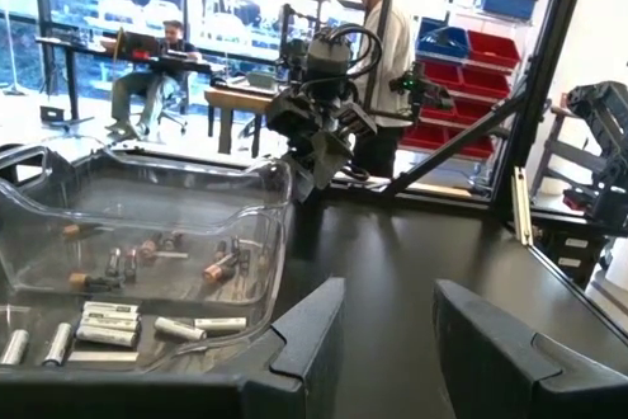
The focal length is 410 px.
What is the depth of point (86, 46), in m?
2.802
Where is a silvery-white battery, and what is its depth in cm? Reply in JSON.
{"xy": [17, 344], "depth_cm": 25.7}
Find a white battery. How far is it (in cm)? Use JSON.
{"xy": [206, 324], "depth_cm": 30.7}
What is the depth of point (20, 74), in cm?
291.8
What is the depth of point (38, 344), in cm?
26.4
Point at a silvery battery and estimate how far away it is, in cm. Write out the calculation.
Position in the image: (93, 334)
Opposite edges: (78, 332), (134, 340)
Apparent size = √((134 − 78)² + (340 − 332)²) = 57 px
True size ≈ 3.8 cm
Distance = focal length × true size / apparent size = 410 × 3.8 / 57 = 27.3 cm
